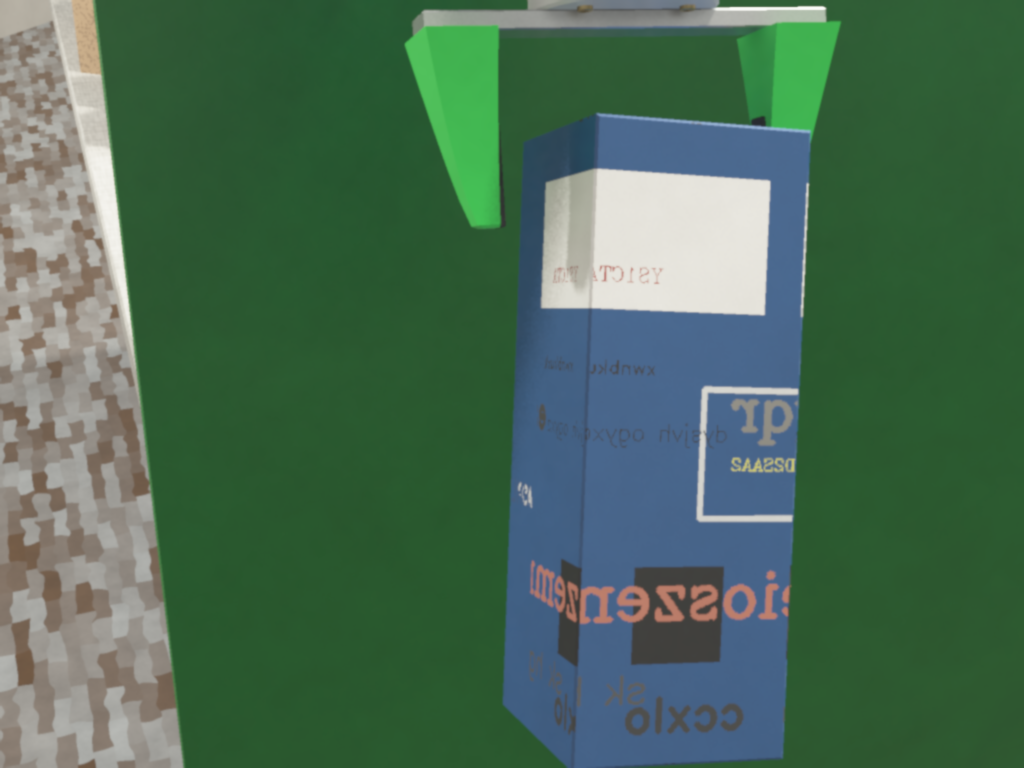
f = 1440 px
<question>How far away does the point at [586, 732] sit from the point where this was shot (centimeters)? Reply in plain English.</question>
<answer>Seen from the camera, the point at [586, 732] lies at a depth of 42.5 centimeters.</answer>
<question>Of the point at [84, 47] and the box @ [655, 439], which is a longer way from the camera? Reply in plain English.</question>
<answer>Seen from the camera, of the point at [84, 47] and the box @ [655, 439] the further one is the point at [84, 47].</answer>
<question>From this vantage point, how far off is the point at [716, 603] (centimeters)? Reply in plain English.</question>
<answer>The depth of the point at [716, 603] is 43.5 centimeters.</answer>
